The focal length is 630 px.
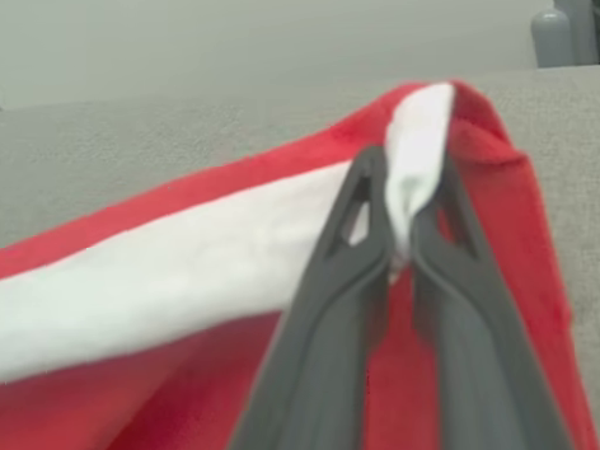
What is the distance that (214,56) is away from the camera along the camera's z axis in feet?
2.63

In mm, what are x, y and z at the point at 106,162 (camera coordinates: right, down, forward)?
(-120, -41, 414)

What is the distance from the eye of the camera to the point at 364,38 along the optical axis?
2.212 ft

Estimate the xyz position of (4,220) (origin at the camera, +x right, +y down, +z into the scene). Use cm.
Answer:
(-17.2, -0.5, 40.4)

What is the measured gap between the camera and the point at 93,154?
42.7 centimetres

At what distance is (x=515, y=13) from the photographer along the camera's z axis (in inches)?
22.31

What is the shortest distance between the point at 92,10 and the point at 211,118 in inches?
20.58

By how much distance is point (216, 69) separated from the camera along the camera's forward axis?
0.82 meters

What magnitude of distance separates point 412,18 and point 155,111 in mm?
308

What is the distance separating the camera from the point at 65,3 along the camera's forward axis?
0.85m

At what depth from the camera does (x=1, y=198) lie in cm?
42.6

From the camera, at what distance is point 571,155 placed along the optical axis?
0.839 ft

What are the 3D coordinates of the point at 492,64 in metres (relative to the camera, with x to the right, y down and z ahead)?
(0.202, -0.169, 0.622)

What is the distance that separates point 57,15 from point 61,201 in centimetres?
58.4

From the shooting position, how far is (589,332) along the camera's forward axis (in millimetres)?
198
